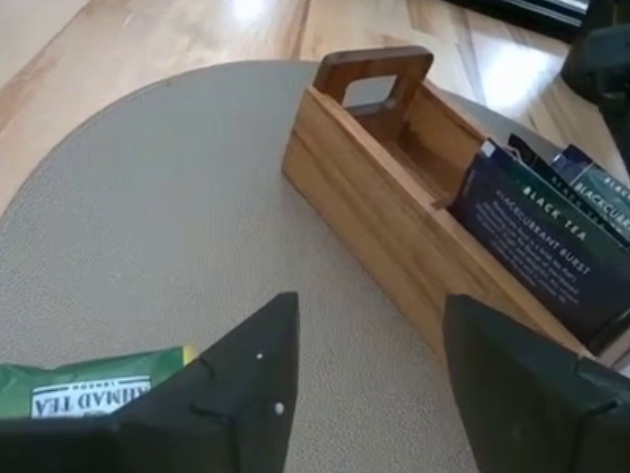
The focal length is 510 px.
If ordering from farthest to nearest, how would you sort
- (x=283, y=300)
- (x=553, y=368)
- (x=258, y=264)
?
(x=258, y=264) > (x=283, y=300) > (x=553, y=368)

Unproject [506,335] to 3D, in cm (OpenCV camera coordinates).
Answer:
(3.1, 1.6, 8.3)

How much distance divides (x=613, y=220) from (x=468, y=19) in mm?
407

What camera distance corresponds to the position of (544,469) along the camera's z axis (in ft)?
0.23

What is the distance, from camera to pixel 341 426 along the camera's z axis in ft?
0.58

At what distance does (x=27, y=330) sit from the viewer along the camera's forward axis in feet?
0.56

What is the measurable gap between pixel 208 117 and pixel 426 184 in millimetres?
121

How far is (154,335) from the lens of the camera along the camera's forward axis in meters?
0.18

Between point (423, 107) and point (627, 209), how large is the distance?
0.13 metres

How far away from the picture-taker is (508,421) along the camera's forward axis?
7.9 cm

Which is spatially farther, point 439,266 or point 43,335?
point 439,266

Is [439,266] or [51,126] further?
[51,126]

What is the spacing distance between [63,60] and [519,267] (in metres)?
0.25

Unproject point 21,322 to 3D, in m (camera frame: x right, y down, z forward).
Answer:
(-0.097, 0.028, 0.171)

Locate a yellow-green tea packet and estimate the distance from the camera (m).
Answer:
(76,385), 0.154 m

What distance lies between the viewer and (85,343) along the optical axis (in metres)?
0.17

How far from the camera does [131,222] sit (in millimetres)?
212

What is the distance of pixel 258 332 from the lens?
8.4cm
